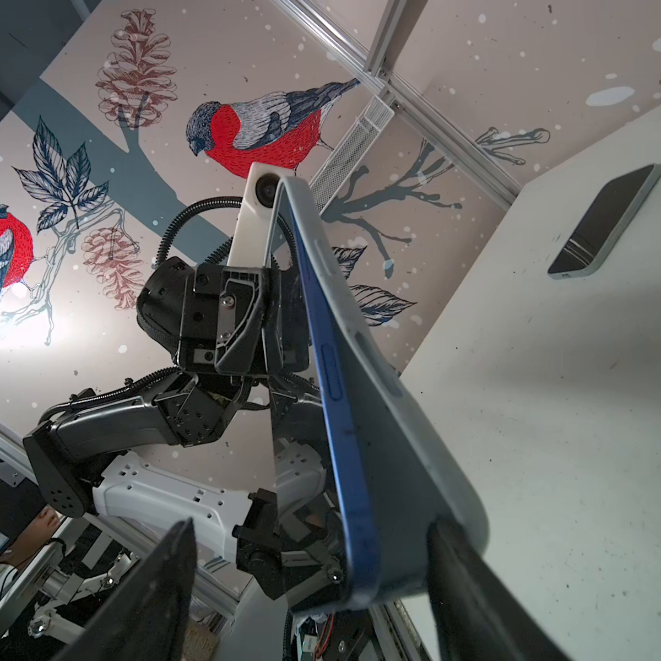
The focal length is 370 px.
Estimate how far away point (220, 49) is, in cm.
80.2
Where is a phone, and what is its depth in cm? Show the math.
Pixel: (606, 218)
Edges: (567, 277), (640, 168)
Size in pixels = √((640 − 567)² + (277 − 168)²) = 131 px
Physical size ≈ 15.5 cm
Depth = focal length × physical size ÷ size in pixels = 370 × 15.5 ÷ 131 = 43.8 cm
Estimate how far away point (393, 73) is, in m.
0.81
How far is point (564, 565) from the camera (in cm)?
26.4
